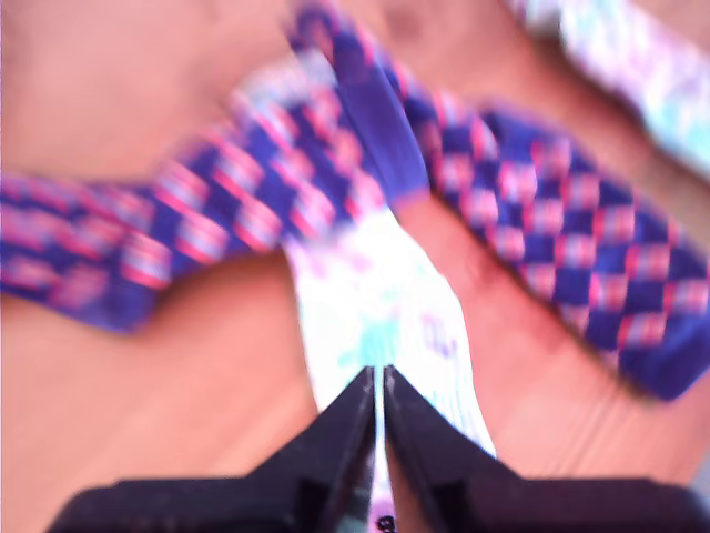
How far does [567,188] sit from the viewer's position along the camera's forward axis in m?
0.29

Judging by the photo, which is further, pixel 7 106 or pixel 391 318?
pixel 7 106

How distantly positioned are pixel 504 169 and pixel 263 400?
184 millimetres

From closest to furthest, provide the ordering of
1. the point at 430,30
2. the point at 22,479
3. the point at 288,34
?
the point at 22,479 < the point at 288,34 < the point at 430,30

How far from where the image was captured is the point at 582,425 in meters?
0.26

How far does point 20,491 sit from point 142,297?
109mm

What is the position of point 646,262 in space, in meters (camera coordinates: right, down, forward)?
(0.152, -0.005, 0.270)

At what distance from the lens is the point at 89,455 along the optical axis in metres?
0.25

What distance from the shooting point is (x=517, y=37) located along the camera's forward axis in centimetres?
34.1

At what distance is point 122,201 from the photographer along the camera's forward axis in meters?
0.26

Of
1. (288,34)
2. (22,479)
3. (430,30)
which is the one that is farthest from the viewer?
(430,30)

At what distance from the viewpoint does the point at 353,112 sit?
0.26 m

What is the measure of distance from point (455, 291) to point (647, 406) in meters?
0.11

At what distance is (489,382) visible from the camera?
0.26 metres

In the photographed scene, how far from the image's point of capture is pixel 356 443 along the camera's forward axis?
94mm

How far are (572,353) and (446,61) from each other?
0.662 ft

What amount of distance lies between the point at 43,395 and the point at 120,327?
2.07 inches

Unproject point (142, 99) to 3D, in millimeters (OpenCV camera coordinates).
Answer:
(-139, -109, 319)

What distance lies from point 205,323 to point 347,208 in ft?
0.33

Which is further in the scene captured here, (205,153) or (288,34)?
(288,34)

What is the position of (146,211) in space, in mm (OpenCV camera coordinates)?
(-104, -29, 243)

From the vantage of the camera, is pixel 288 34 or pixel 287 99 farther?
pixel 288 34

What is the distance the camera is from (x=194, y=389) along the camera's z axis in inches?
10.15
